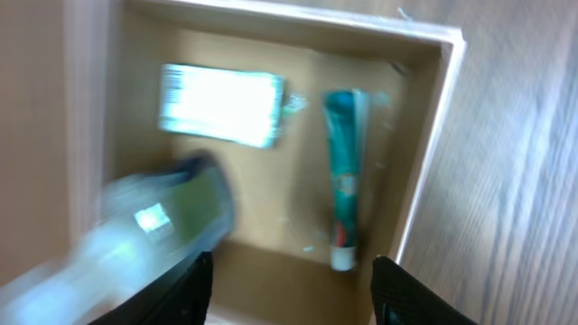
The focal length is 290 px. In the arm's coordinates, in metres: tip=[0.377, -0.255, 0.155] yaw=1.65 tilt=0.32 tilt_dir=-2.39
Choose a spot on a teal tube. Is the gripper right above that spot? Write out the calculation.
Teal tube: pixel (344, 171)
Where the gripper would land: (327, 165)
Offset right in the image ≈ 0.015 m
Offset up in the image ≈ -0.002 m
Image right, in the arm's axes = (cos(yaw), sin(yaw)) = (cos(1.65), sin(1.65)) = (-0.079, 0.997)
Image up, in the arm's axes = (-sin(yaw), cos(yaw)) = (-0.997, -0.079)
Move = offset right · image right + offset up · image up = 0.015 · (-0.079, 0.997) + (-0.002) · (-0.997, -0.079) = (0.001, 0.015) m
Goal = tip + move = (0.377, -0.255) + (0.001, 0.015) = (0.378, -0.240) m
Length of the move = √(0.001² + 0.015²) = 0.015 m
Lined up (within 0.02 m)? 0.015 < 0.02, so yes
